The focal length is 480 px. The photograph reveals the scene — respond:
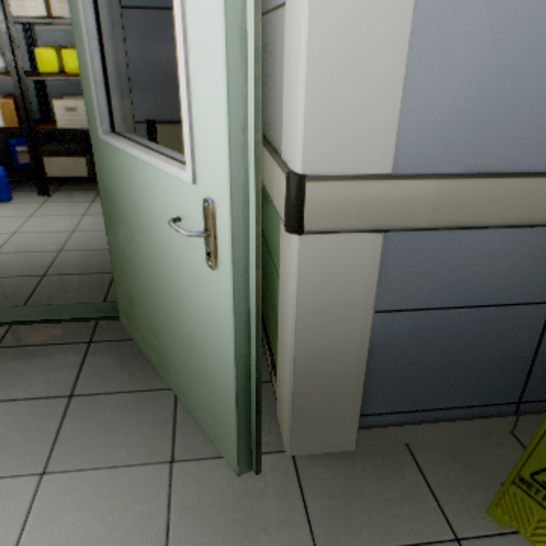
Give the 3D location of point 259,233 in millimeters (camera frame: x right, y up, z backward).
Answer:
(-39, 105, -1430)

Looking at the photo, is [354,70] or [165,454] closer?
[354,70]

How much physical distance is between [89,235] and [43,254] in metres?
0.53

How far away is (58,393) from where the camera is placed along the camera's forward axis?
231 cm

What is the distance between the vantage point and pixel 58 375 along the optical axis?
2.45m

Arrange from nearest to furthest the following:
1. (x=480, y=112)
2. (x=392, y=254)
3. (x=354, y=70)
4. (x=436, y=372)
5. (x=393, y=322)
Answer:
(x=354, y=70) < (x=480, y=112) < (x=392, y=254) < (x=393, y=322) < (x=436, y=372)

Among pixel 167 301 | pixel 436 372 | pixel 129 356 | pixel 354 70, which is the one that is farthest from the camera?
pixel 129 356

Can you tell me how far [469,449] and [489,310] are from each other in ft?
2.08

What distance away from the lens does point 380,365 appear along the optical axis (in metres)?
1.86

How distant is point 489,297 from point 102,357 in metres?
1.95

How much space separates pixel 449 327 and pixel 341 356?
0.44 m

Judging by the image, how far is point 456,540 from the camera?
1.58 meters

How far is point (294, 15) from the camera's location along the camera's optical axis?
1455 millimetres

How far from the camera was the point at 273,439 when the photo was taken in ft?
6.68

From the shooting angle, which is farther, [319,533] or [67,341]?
[67,341]

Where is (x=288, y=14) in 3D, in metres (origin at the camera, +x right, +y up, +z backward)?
(0.05, 0.76, -1.55)

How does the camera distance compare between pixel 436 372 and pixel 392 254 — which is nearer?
pixel 392 254

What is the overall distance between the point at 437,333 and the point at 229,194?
994mm

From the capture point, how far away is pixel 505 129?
156 centimetres

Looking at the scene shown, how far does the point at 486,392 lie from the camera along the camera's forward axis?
2.00 m

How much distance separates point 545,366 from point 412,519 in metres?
0.87

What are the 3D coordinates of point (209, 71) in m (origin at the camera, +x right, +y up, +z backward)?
(-0.16, 0.51, -1.33)

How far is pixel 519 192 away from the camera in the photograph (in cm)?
160
